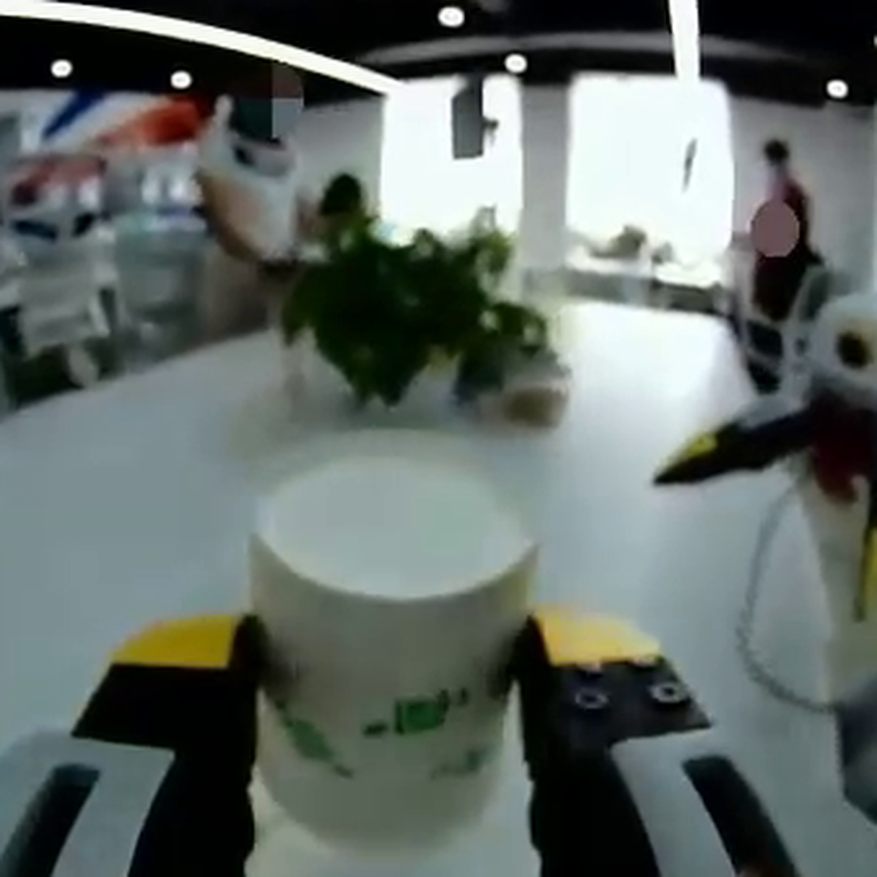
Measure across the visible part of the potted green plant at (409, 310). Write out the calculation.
True size ≈ 36.5 cm
Opposite edges: (284, 308), (538, 313)
Size in the image = sqrt((538 - 284)^2 + (313 - 308)^2) = 254 px
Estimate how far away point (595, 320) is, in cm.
155.6
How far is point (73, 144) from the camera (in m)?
4.389
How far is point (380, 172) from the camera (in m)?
6.099
